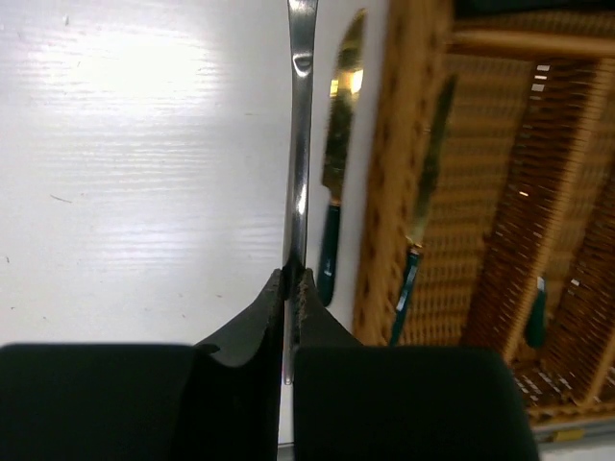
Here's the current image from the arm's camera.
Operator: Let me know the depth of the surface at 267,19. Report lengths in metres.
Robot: around 0.205 metres
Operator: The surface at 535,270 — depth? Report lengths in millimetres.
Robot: around 237 millimetres
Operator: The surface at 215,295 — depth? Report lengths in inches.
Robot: around 10.7 inches
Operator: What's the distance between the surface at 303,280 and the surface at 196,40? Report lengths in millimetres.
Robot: around 154 millimetres
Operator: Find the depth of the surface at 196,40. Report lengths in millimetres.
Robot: around 204 millimetres
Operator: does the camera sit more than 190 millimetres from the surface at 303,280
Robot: no
